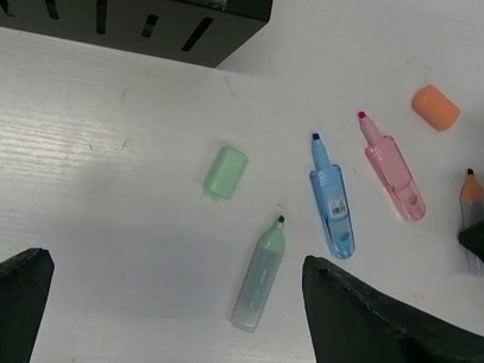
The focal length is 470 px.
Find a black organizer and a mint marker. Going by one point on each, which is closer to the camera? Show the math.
Black organizer: at (99, 4), depth ≈ 27.4 cm
Mint marker: at (258, 275), depth ≈ 40.4 cm
Depths: 27.4 < 40.4
Answer: black organizer
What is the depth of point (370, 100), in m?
0.419
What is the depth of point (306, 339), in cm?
42.6
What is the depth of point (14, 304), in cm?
12.3
